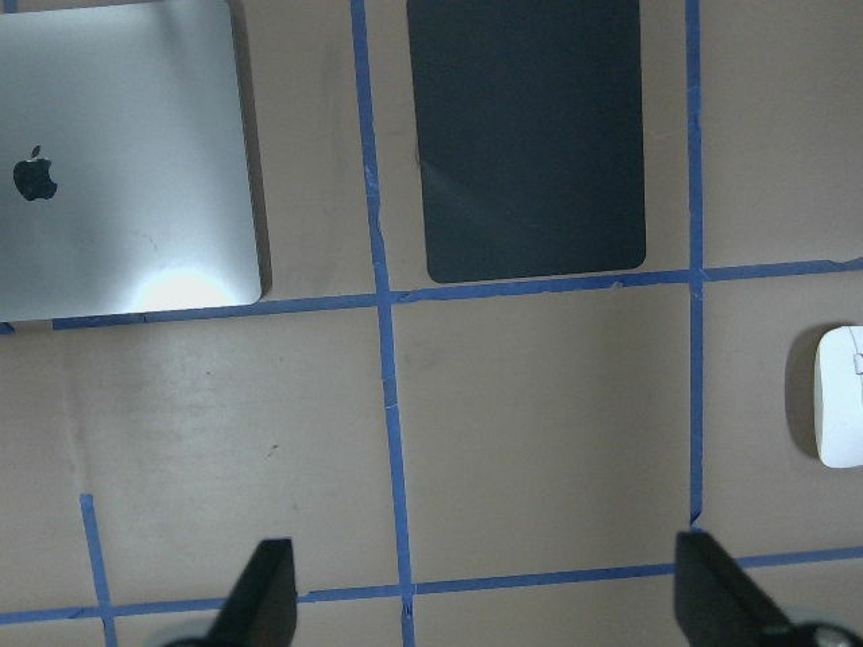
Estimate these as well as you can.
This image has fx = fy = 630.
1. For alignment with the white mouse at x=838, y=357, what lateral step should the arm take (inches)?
11.3 inches right
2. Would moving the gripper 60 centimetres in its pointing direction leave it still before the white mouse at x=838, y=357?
nope
